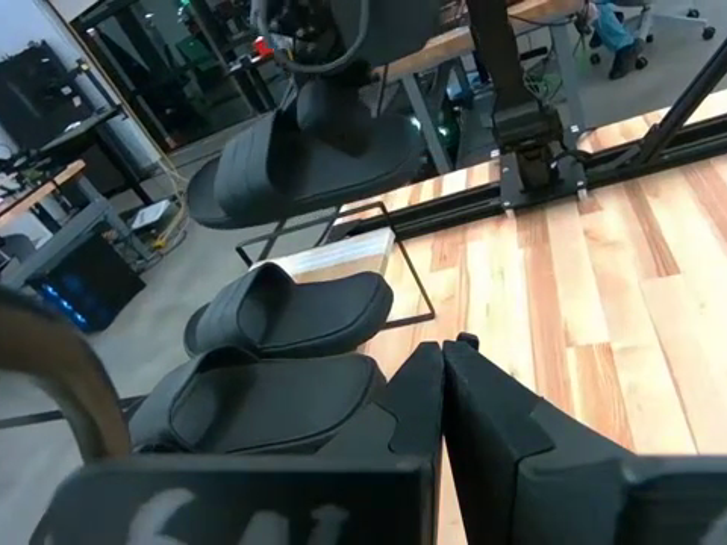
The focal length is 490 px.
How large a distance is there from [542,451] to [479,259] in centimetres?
65.6

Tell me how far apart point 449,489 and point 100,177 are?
4.75 metres

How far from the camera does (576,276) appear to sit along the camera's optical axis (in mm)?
584

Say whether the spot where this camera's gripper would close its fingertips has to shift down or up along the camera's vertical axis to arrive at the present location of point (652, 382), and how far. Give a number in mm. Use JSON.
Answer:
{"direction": "down", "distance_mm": 82}

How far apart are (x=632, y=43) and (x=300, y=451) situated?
11.422ft

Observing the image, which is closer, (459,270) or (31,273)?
(459,270)

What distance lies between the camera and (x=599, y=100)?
2.74 metres

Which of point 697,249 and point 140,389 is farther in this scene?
point 140,389

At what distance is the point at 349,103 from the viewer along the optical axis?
15.23 inches

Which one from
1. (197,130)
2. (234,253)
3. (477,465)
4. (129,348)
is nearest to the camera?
(477,465)

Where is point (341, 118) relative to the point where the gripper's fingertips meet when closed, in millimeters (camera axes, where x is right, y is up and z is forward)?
(-34, 139, 276)

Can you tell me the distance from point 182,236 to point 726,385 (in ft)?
12.97

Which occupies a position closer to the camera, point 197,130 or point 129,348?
point 129,348

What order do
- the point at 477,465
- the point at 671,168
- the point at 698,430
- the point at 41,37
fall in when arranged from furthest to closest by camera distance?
the point at 41,37, the point at 671,168, the point at 698,430, the point at 477,465

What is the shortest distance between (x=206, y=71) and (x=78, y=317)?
9.722 ft

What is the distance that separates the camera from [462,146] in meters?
2.46

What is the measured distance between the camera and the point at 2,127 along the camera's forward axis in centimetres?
371.0

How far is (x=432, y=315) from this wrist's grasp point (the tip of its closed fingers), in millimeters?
548

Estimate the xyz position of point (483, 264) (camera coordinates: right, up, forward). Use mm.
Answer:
(171, 12, 684)

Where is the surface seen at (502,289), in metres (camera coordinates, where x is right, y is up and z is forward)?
(0.180, -0.023, 0.626)

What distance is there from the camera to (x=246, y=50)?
4.62m

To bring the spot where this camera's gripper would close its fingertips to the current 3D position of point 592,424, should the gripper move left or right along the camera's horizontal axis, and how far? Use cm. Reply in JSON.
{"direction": "right", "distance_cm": 19.2}

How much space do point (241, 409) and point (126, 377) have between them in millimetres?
2555

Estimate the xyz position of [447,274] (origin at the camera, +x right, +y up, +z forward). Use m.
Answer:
(0.122, -0.003, 0.704)

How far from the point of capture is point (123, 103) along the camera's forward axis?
4.30 m

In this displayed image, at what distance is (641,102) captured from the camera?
2.53 m

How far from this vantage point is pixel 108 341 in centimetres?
308.0
